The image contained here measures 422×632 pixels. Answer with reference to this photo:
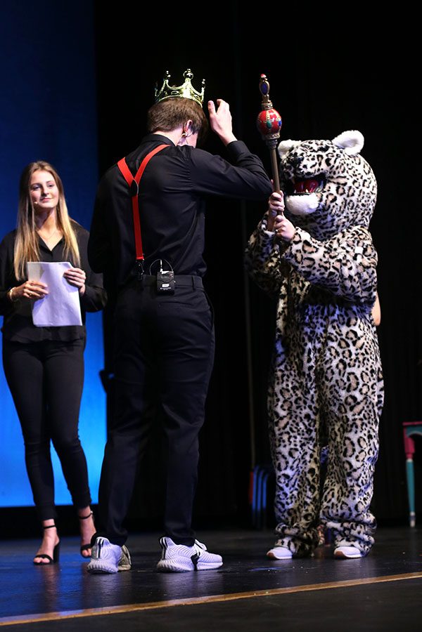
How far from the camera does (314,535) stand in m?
6.34

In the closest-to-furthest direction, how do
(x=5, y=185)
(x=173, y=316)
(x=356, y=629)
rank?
(x=356, y=629)
(x=173, y=316)
(x=5, y=185)

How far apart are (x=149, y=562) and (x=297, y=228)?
4.25ft

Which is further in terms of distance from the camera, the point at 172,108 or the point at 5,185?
the point at 5,185

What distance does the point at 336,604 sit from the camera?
13.7ft

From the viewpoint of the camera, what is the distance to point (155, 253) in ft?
19.1

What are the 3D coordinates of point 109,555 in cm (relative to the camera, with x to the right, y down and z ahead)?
(-31, 73, 579)

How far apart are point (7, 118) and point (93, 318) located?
1.35 metres

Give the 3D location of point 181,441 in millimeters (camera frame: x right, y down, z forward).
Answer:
(-88, 380, 5754)

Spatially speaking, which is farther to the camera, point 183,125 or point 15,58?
point 15,58

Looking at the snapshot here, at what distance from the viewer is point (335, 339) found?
20.9 ft

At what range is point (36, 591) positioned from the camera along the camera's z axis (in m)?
5.10

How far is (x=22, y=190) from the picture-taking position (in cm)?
775

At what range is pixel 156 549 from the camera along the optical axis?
8156 mm

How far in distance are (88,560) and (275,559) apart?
116 cm

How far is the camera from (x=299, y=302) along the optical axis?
6.59m

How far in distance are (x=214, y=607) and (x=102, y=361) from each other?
780 centimetres

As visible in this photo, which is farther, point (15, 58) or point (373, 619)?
point (15, 58)

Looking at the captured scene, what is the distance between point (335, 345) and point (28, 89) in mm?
5866

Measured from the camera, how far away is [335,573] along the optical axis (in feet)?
17.5

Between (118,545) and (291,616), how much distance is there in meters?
2.07

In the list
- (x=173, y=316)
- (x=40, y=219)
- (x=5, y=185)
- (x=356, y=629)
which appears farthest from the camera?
(x=5, y=185)

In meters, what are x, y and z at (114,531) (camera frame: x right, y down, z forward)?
(-0.30, 0.66, 5.80)
